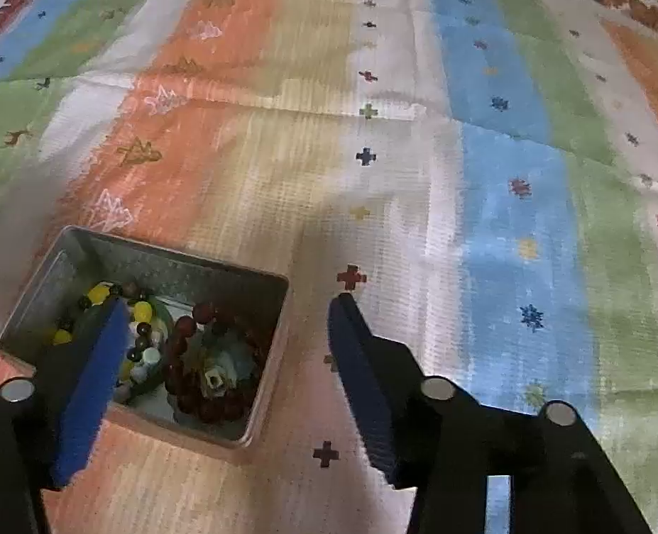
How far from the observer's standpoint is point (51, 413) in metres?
0.07

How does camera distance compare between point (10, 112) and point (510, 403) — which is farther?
point (10, 112)

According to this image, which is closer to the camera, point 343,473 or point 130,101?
point 343,473

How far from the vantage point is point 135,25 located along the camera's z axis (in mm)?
433

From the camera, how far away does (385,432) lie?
0.264 ft

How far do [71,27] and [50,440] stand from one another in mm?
572

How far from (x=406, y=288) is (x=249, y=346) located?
11.0cm

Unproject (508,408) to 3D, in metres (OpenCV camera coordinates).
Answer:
(0.120, 0.094, 0.259)

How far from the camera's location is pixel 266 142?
355 mm

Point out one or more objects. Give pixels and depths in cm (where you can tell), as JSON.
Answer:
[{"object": "striped cloth", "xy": [450, 164], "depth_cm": 35.2}, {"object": "small metal tin", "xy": [88, 252], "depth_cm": 24.3}, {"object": "dark red bead bracelet", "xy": [209, 369]}, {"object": "yellow-and-dark bead bracelet", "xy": [143, 311]}]

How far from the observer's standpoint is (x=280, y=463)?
0.755ft

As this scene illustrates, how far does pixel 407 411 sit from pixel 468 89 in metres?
0.41

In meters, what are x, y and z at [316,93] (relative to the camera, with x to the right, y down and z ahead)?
(-0.008, -0.161, 0.386)

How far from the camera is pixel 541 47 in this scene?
0.48 meters

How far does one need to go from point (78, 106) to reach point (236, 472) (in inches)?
14.08

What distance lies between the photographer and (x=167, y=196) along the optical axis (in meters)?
0.32

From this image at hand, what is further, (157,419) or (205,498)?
(205,498)

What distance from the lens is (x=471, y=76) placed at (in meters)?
0.43
